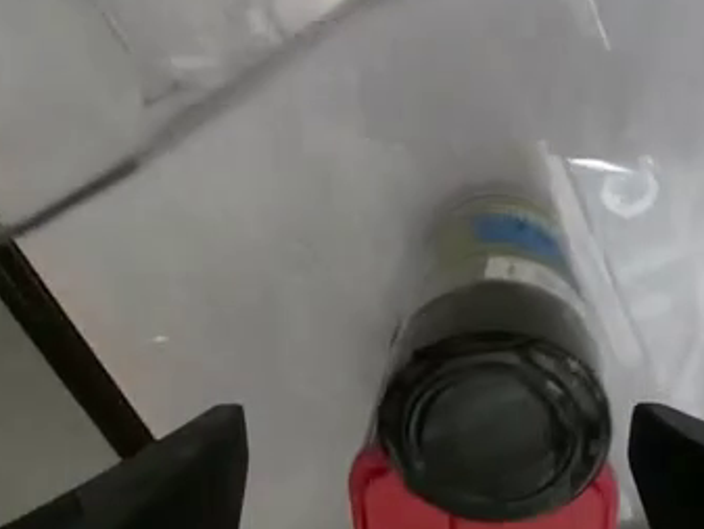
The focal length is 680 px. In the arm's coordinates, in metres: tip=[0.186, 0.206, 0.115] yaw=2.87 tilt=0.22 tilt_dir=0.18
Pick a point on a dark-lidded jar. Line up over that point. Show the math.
Dark-lidded jar: pixel (496, 417)
Spot straight below the gripper: (460, 375)
Offset right in the picture: about 0.007 m
Offset up in the picture: about -0.008 m
Picture right, in the arm's axes = (cos(yaw), sin(yaw)) = (cos(2.87), sin(2.87)) = (-0.963, 0.268)
Picture up, in the arm's axes = (-sin(yaw), cos(yaw)) = (-0.268, -0.963)
Move = offset right * picture right + offset up * picture up = 0.007 * (-0.963, 0.268) + (-0.008) * (-0.268, -0.963) = (-0.005, 0.010) m
New position = tip + move = (0.186, 0.206) + (-0.005, 0.010) = (0.181, 0.216) m
Length of the move = sqrt((-0.005)^2 + 0.010^2) = 0.011 m
Lined up to begin with (within 0.02 m)? 0.011 < 0.02, so yes
